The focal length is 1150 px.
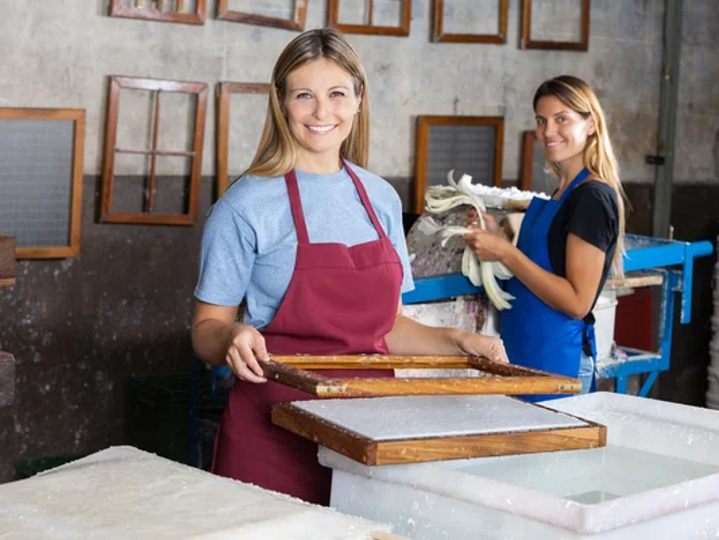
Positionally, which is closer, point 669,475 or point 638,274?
point 669,475

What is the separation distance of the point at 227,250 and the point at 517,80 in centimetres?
431

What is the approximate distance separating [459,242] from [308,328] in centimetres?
173

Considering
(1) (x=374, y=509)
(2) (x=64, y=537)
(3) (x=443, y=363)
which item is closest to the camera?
(2) (x=64, y=537)

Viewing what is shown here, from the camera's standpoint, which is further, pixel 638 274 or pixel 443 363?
pixel 638 274

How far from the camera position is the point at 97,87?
16.4 ft

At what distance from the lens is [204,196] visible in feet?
17.7

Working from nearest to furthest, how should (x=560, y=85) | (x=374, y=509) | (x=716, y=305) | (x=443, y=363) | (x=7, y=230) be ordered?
(x=374, y=509), (x=443, y=363), (x=560, y=85), (x=7, y=230), (x=716, y=305)

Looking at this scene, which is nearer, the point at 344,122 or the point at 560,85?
the point at 344,122

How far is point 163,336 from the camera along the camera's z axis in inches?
210

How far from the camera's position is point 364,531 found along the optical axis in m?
1.56

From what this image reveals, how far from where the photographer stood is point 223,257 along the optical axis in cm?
241

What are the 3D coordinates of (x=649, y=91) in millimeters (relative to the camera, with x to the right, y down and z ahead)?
(1778, -1096, 7088)

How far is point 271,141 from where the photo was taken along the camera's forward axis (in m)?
2.54

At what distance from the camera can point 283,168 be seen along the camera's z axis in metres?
2.50

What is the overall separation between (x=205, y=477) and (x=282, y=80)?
1.04 meters

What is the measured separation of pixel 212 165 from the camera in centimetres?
542

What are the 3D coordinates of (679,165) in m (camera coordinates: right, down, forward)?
(2.02, -0.66, 7.30)

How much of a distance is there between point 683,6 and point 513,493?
20.0 ft

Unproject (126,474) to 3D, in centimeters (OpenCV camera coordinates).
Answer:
(-36, 32, 179)

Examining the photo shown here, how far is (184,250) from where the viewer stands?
5.36 meters

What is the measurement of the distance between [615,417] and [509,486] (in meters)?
0.64

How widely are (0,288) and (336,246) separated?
2.72 meters
